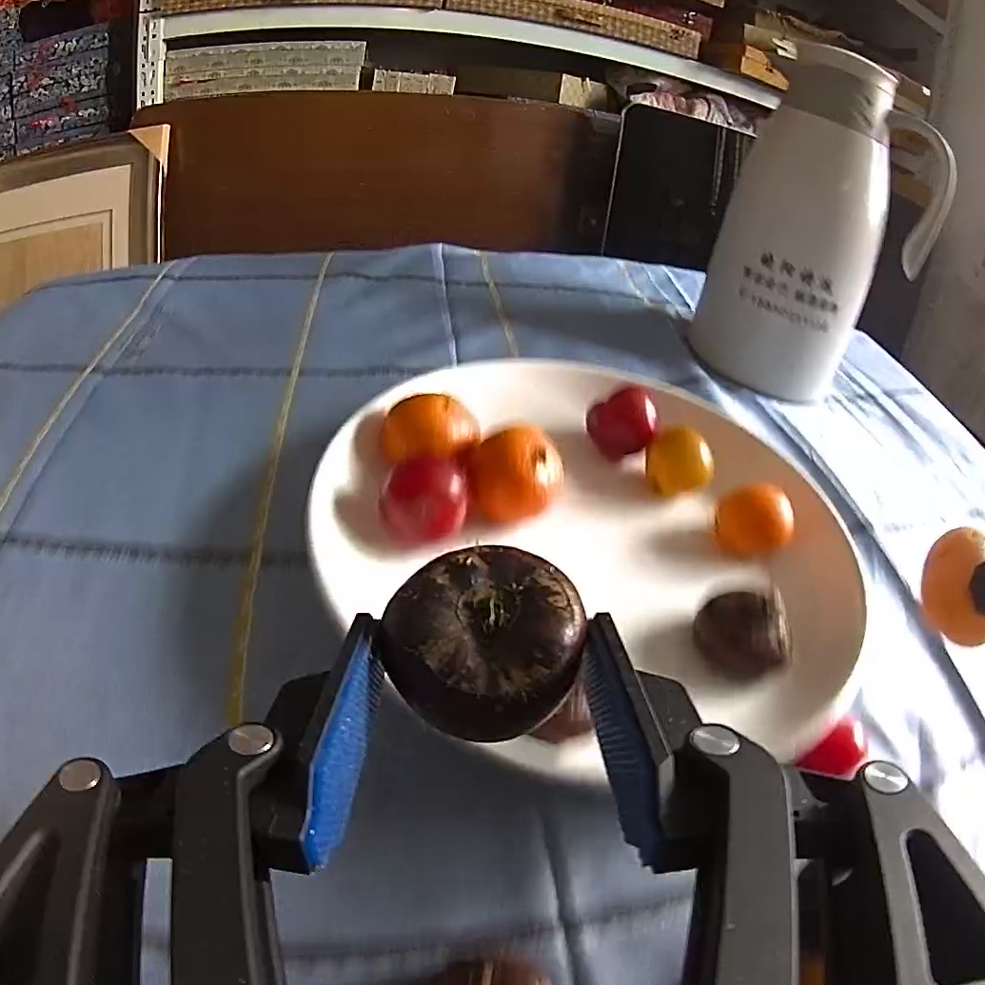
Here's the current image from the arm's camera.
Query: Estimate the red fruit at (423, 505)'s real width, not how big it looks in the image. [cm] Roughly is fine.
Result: 4
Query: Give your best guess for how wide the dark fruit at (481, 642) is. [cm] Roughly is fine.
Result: 4
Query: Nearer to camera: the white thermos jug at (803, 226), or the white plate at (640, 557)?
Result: white plate
